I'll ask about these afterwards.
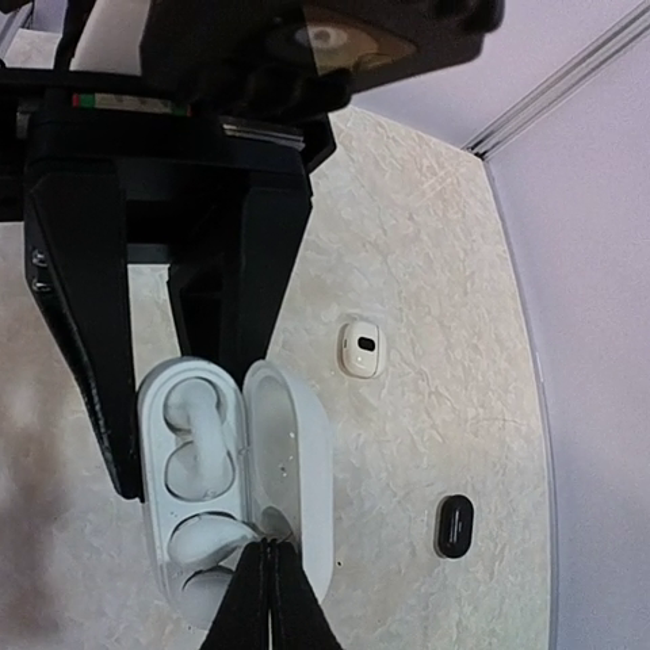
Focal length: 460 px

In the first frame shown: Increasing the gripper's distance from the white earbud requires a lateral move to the right.
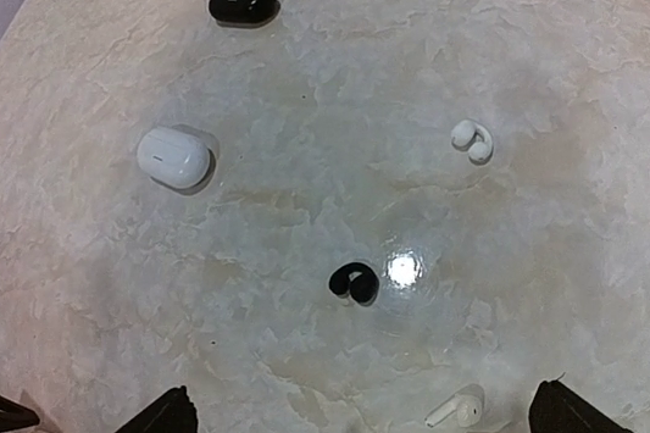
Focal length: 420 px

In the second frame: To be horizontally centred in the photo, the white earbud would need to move left.
